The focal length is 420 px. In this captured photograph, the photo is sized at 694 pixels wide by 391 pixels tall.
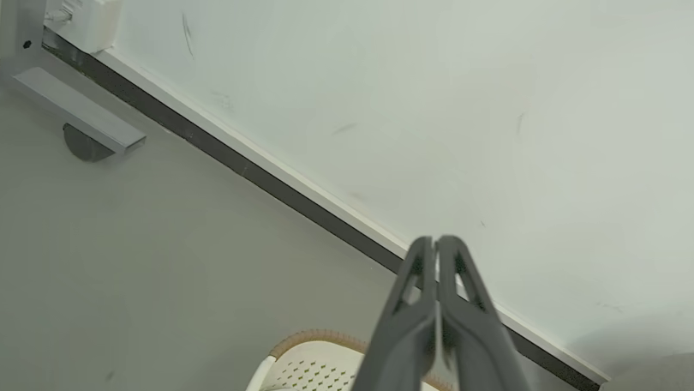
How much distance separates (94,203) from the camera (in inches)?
24.32

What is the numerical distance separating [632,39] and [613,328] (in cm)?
53.0

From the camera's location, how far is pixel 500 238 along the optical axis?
68.3cm

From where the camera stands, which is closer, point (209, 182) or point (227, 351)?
point (227, 351)

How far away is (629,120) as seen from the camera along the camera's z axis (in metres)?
0.519

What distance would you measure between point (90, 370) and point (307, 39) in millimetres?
479

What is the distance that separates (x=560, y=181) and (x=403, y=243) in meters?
0.293

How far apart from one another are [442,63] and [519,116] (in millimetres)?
132

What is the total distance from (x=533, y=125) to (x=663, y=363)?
0.442 metres

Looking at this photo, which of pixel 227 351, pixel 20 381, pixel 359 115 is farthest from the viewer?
pixel 359 115

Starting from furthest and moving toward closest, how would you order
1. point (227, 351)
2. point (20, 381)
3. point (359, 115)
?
point (359, 115) > point (227, 351) > point (20, 381)

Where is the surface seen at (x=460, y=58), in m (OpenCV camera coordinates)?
(0.154, -0.187, 0.558)

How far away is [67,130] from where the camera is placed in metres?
0.640

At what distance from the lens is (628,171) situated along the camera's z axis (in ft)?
1.815

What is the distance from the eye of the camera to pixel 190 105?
0.731 m

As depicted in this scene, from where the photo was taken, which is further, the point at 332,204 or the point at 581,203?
the point at 332,204

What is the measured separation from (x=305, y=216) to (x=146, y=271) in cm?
27.5

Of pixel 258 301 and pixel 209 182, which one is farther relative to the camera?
pixel 209 182

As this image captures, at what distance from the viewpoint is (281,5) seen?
0.604m

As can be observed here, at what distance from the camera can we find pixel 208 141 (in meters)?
0.756

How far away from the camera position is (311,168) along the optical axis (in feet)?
2.400

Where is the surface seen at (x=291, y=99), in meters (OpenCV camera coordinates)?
(-0.081, -0.147, 0.673)

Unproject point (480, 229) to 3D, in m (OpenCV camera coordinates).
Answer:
(0.227, 0.057, 0.687)
